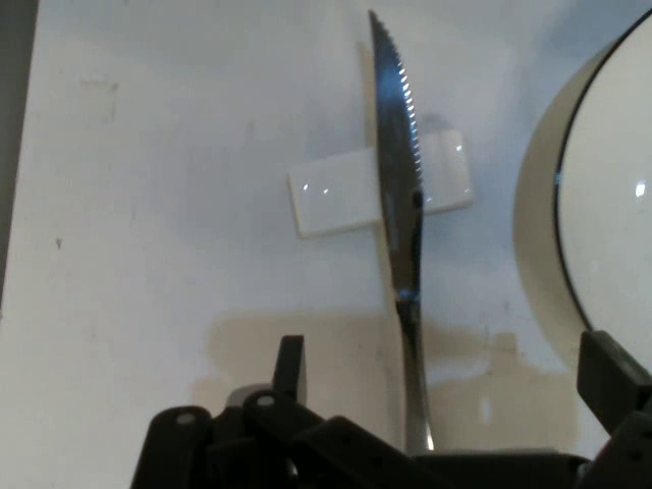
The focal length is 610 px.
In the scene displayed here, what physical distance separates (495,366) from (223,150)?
153mm

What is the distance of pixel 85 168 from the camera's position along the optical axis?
11.57 inches

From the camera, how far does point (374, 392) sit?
267 mm

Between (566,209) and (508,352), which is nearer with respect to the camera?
(566,209)

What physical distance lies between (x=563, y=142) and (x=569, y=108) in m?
0.038

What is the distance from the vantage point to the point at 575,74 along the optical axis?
0.258 metres

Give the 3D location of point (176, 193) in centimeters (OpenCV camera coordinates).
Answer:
(-6.9, -2.4, 28.6)

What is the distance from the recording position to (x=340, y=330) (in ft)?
0.888

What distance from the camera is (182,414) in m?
0.122

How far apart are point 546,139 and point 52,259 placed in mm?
230

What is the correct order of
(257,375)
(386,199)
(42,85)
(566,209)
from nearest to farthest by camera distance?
(566,209)
(386,199)
(257,375)
(42,85)

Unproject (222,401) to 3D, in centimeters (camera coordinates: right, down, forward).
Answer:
(-4.7, 7.1, 27.9)

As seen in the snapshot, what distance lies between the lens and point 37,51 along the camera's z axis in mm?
300

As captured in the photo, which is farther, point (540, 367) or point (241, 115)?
point (241, 115)

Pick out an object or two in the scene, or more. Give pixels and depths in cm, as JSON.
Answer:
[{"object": "knife", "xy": [399, 195], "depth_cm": 25.2}]

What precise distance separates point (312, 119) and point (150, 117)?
0.077 m

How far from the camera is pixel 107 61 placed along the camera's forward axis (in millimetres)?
294

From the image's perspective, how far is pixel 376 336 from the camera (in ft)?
0.880
